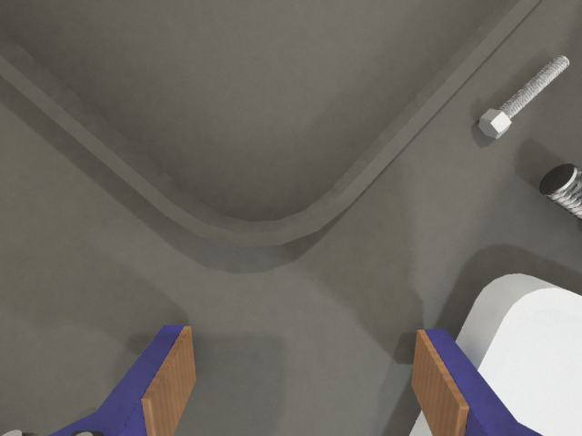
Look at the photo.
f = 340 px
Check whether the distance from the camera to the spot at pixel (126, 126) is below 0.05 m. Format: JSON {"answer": false}
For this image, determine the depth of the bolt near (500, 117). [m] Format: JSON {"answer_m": 0.104}
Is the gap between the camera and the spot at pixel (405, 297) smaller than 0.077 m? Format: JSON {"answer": false}
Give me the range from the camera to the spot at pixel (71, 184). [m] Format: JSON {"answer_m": 0.110}
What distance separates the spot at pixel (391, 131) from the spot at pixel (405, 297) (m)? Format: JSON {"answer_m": 0.058}
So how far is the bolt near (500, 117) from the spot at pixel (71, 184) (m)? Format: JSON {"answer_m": 0.138}
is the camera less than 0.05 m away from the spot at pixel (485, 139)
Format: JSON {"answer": false}
